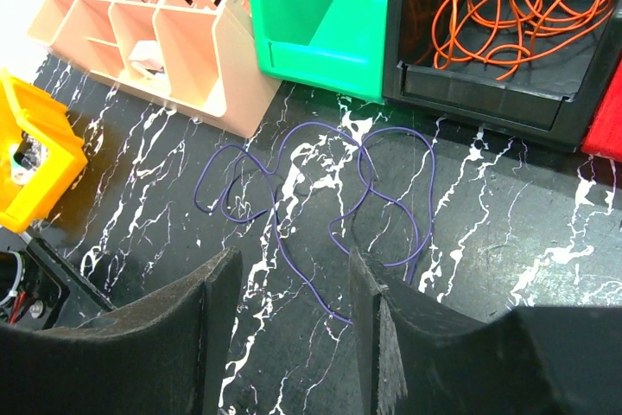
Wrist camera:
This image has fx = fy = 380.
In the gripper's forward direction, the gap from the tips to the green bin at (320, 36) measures ten inches.
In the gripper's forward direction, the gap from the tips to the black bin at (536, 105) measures three inches.
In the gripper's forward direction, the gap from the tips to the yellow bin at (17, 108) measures eleven inches.
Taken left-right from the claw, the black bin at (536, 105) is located five inches to the right.
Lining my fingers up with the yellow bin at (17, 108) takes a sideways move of thirteen inches to the left.
